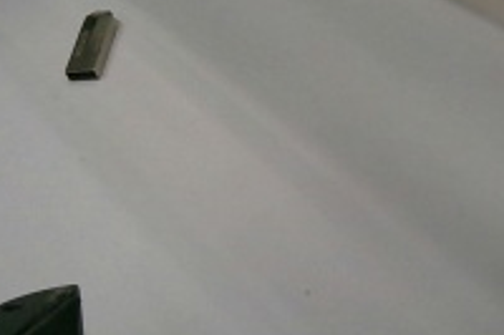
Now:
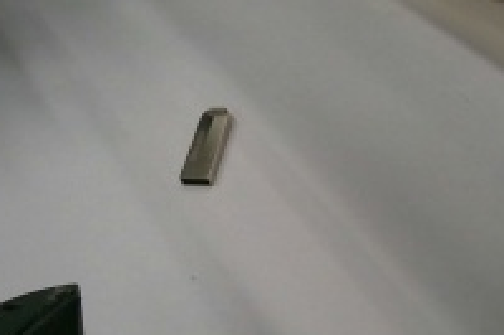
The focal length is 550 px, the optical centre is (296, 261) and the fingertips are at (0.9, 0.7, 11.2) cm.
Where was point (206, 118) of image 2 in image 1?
[90, 19]
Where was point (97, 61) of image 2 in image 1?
out of view
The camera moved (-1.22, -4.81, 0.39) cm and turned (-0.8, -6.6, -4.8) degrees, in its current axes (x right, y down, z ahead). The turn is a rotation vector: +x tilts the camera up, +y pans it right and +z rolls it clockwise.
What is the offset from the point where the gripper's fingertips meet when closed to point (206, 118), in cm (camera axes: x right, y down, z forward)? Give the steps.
Same point in image 1: (90, 19)
Lens distortion: small
Corrected for the turn = (90, 19) rotated by (0.8, 6.6, 4.8) degrees = (179, 5)
Shift in y = 5 - 118 = -113 px
Pixels from centre = 5 - 261 = -256 px
Depth = (focal length * move down - pixels from centre * move ahead) / shift = (550 * (-4.81) - (-256) * 0.39) / (-113) = (-2645.5 - (-99.84)) / (-113) = -2545.66 / (-113) = 22.5 cm
Right of the camera = (x - centre x) * depth / focal length = (206 - 296) * 22.5 / 550 = -3.7 cm
Down from the camera = (y - centre y) * depth / focal length = (118 - 261) * 22.5 / 550 = -5.8 cm
Offset = (right, down, depth) - fingertips = (-3.7, -5.8, 22.5) - (0.9, 0.7, 11.2) = (-4.6, -6.5, 11.3) cm
Between the fingers? no
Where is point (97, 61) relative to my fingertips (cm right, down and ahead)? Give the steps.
Same point in image 1: out of view, so can't triangulate
Estimated depth ~ 26.2 cm
Right of the camera = (x - centre x) * depth / focal length = (97 - 296) * 26.2 / 550 = -9.5 cm
Down from the camera = (y - centre y) * depth / focal length = (61 - 261) * 26.2 / 550 = -9.5 cm
Offset = (right, down, depth) - fingertips = (-9.5, -9.5, 26.2) - (0.9, 0.7, 11.2) = (-10.4, -10.2, 15.0) cm
Between the fingers? no
